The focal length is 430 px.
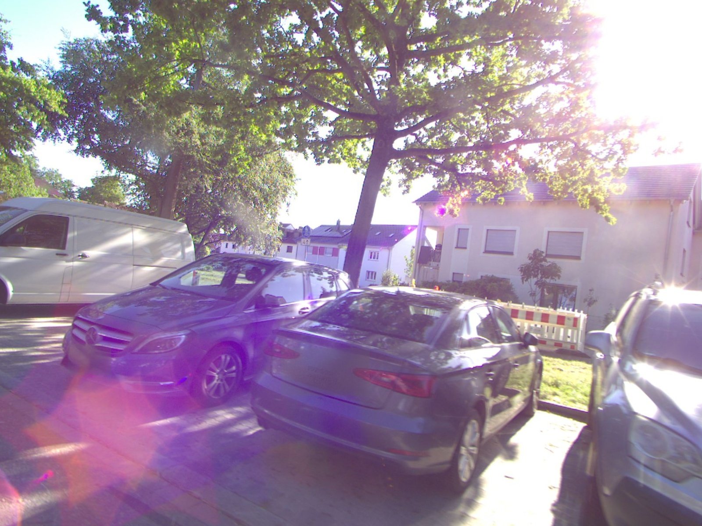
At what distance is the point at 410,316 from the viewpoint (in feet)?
10.9

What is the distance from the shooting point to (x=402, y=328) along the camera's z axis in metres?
3.30

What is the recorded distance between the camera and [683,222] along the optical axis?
2322 cm

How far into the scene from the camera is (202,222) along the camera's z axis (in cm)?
3828

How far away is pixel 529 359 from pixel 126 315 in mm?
4145

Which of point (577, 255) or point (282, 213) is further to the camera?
point (282, 213)

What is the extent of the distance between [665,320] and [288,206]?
2574 centimetres

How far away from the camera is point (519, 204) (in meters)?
26.2

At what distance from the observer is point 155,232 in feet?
31.1

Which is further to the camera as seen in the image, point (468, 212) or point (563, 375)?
point (468, 212)

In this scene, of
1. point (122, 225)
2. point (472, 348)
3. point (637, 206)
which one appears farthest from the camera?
point (637, 206)

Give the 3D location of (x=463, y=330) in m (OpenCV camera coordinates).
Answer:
(0.88, 0.51, 3.41)

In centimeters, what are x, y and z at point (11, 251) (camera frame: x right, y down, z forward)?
(-560, -19, 708)

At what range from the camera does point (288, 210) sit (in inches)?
1128

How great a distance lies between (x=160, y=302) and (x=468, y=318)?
304 cm

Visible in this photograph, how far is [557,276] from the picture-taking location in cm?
2336

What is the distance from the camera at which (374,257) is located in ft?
192

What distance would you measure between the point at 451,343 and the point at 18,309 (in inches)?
339

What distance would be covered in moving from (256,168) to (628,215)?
67.4 feet

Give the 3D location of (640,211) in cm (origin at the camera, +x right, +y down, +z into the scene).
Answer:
(1469, -254, 2222)

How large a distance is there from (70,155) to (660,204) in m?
30.4

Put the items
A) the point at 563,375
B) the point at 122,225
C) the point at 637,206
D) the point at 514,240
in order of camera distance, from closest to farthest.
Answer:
the point at 563,375
the point at 122,225
the point at 637,206
the point at 514,240

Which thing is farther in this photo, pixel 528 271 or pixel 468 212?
pixel 468 212
